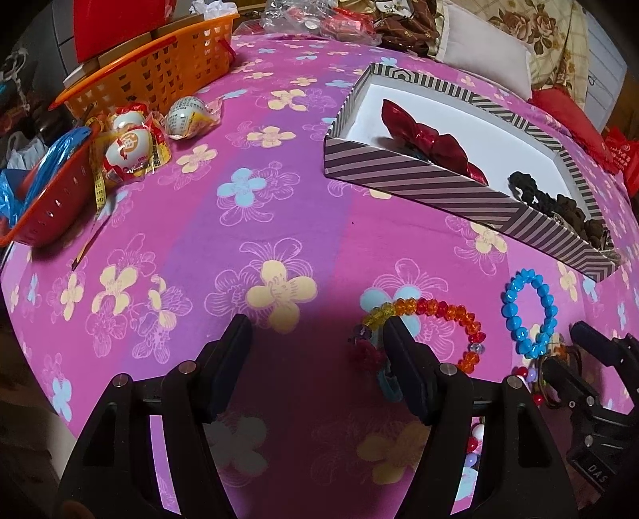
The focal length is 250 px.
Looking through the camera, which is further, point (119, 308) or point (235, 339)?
point (119, 308)

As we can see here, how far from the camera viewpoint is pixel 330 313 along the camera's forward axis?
128 millimetres

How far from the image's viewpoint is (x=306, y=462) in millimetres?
90

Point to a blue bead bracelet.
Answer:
(529, 308)

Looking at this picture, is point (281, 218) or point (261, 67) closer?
point (281, 218)

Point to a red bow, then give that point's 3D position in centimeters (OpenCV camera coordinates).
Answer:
(423, 138), at (8.0, -9.1, 15.3)

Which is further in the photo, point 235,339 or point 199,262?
point 199,262

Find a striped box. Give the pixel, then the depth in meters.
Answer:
[403, 182], 0.155 meters

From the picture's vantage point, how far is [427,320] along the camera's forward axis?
12.5 cm

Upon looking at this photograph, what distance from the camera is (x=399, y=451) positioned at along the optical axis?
91 mm

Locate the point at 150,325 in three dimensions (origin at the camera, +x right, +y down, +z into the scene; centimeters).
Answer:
(-10.1, 3.9, 12.1)

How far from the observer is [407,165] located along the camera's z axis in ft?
0.464

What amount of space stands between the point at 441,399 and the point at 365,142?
7.98 inches

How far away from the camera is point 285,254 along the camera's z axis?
14.5 cm

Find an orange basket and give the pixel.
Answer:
[156, 76]

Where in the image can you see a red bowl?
(44, 204)

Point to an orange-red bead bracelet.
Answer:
[431,310]

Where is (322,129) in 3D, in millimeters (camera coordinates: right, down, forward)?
(6, -126, 212)

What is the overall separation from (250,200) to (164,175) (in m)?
0.101

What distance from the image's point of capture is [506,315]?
0.400 ft

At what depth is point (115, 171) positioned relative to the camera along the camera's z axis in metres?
0.163

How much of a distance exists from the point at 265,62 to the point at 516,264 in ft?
1.600

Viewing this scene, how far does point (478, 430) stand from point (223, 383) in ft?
0.428
